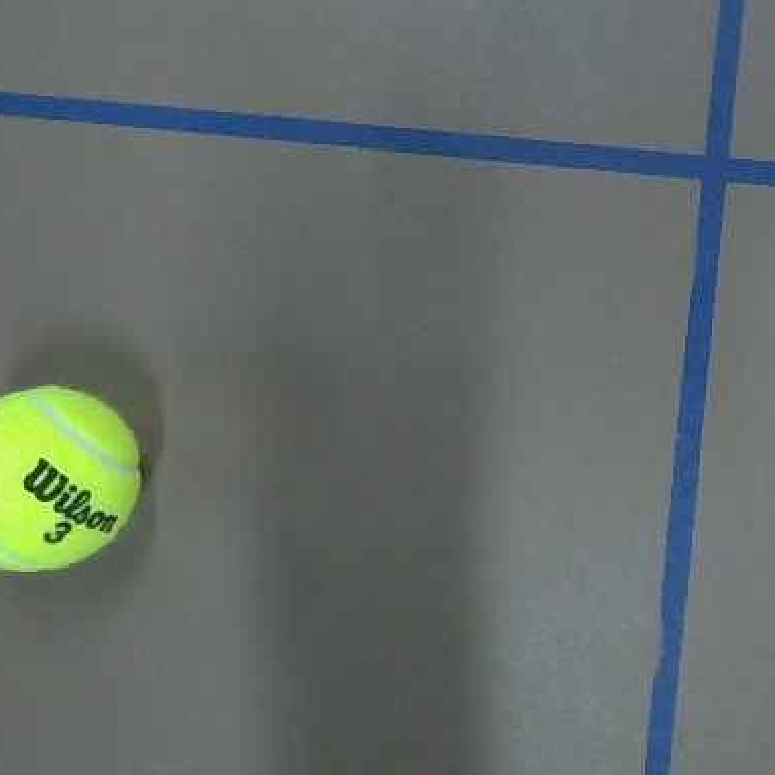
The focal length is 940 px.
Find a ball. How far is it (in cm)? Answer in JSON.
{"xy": [41, 479], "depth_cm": 32.8}
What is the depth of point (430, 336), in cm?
38.7
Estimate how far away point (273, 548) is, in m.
0.39
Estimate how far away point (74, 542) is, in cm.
33.9
